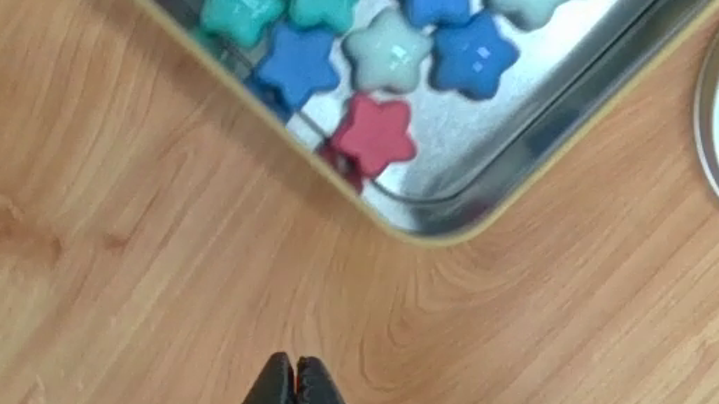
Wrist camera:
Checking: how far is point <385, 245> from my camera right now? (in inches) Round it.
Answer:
11 inches from the camera.
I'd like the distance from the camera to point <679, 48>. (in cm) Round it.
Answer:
The camera is 27 centimeters from point <679, 48>.
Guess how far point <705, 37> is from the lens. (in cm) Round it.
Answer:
Looks like 27 centimeters.
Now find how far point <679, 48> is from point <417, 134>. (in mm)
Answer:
They're about 79 millimeters apart.
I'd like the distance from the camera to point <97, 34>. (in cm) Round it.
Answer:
Estimated at 27 centimeters.
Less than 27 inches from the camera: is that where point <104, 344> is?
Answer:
yes
